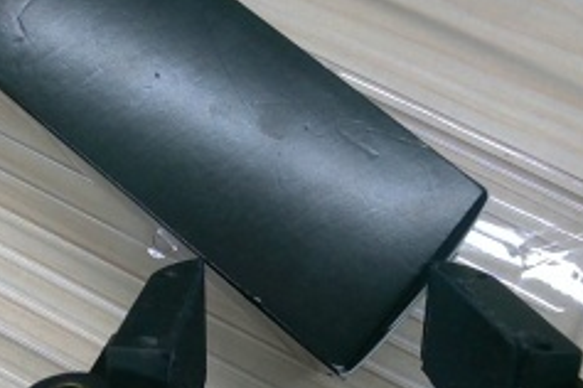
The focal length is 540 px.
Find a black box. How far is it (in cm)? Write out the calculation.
Position in the image: (220, 133)
Opposite edges: (107, 177), (249, 10)
Apparent span = √((249 - 107)² + (177 - 10)²) = 219 px
True span ≈ 4.9 cm
Depth = focal length · true span / apparent span = 540 · 4.9 / 219 = 12.1 cm
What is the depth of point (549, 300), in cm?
16.4
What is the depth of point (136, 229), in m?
0.168
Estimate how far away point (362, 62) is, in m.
0.179
